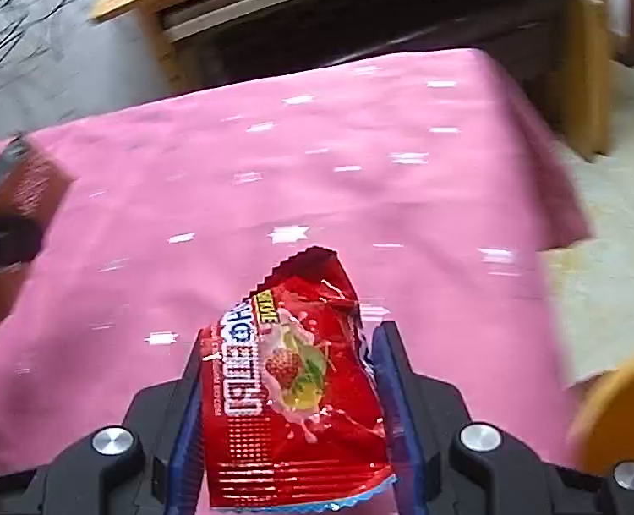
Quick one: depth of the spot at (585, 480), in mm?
Estimated at 73mm.
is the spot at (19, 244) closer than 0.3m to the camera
Yes
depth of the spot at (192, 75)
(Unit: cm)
Around 100.5cm.
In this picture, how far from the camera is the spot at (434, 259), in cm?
Roughly 20.1cm from the viewpoint.
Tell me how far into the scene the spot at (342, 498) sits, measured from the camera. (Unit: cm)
It's 9.1cm away.
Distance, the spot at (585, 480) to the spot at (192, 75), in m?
Around 1.063m.
